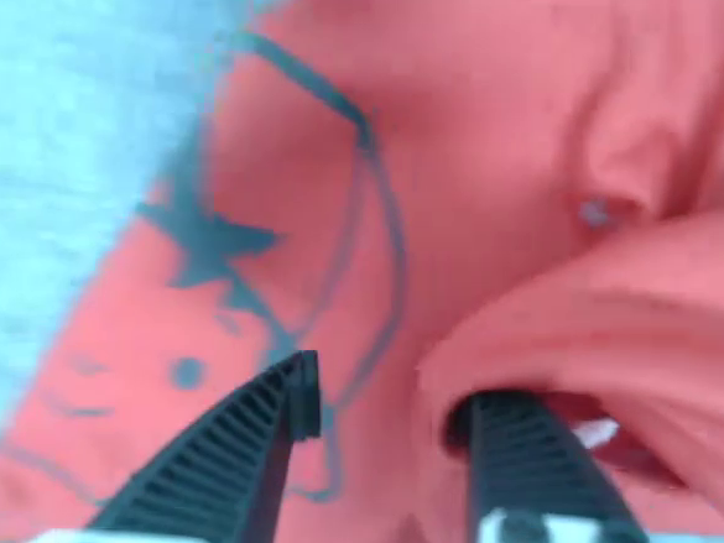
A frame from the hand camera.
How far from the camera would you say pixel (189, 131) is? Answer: 144 mm
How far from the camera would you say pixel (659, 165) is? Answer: 131 mm
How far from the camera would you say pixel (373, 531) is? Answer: 152 mm
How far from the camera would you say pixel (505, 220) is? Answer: 139 mm
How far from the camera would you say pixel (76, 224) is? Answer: 150 mm
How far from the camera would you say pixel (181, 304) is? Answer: 148 mm
